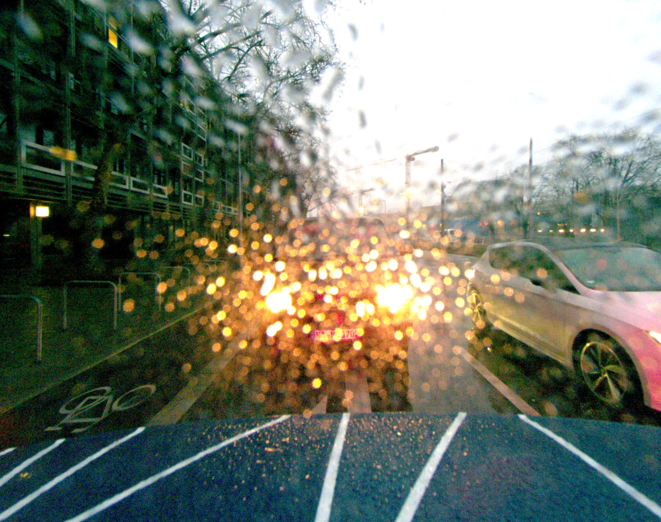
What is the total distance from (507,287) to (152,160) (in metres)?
25.4

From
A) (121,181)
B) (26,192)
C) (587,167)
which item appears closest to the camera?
(26,192)

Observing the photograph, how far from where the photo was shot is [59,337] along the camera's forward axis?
19.9ft

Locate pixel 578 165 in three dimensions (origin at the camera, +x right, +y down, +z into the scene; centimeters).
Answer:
(4030, -1545, 5259)

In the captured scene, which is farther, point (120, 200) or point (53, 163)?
point (120, 200)

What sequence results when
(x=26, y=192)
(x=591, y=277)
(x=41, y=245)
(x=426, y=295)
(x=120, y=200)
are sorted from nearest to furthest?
(x=591, y=277), (x=426, y=295), (x=26, y=192), (x=41, y=245), (x=120, y=200)

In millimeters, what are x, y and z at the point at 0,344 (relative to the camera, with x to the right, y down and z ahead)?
(-5293, 1326, 5912)

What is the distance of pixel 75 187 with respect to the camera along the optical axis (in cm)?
1709

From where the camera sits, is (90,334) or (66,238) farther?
(66,238)

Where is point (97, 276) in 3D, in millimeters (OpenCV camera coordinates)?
(-7587, 473, 11724)

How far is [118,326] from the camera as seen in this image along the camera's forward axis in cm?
681

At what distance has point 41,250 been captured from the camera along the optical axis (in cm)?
1712

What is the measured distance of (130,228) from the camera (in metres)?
23.9

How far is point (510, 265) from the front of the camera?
4.77 meters

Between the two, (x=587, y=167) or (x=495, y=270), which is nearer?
(x=495, y=270)

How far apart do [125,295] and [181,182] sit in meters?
20.8

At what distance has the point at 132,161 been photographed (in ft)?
78.3

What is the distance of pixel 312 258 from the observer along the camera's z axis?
18.4 feet

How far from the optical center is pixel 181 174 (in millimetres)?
28902

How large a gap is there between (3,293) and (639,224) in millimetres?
64314

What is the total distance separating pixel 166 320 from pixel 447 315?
5947 mm

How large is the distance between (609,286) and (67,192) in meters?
20.4

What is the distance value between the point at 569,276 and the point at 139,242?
25.9 metres
